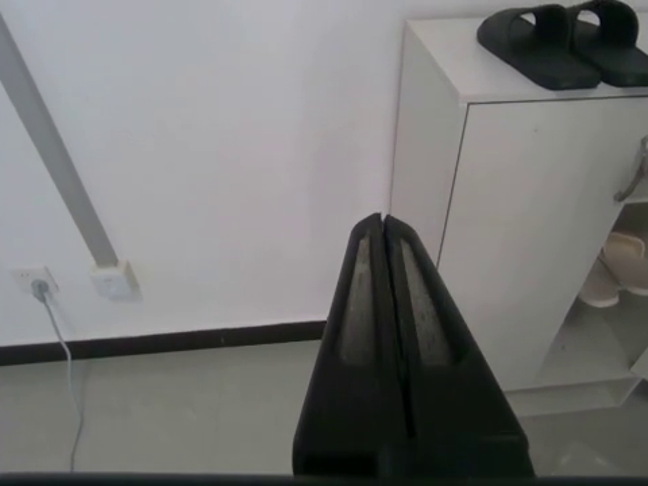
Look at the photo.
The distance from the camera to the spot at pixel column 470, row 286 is 59.3 cm.
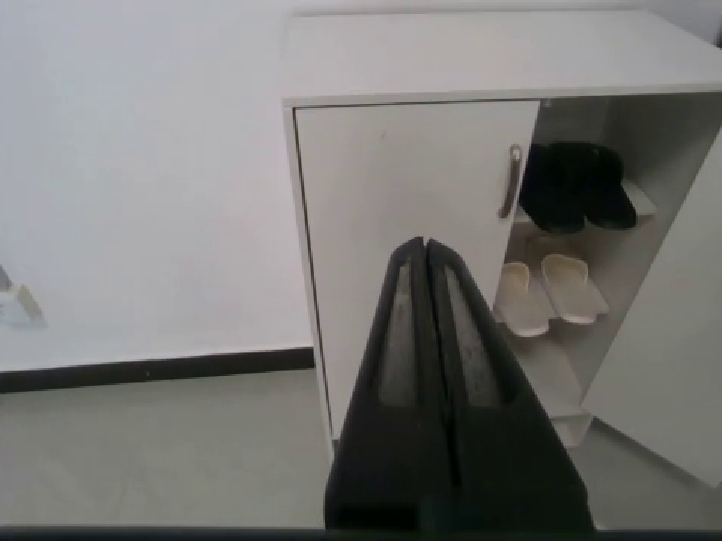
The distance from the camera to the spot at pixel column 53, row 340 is 96.7 cm.
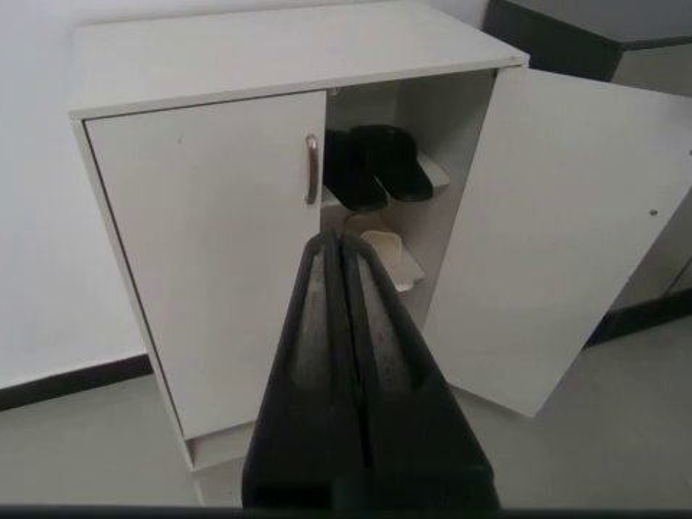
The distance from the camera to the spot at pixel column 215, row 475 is 86.5 cm.
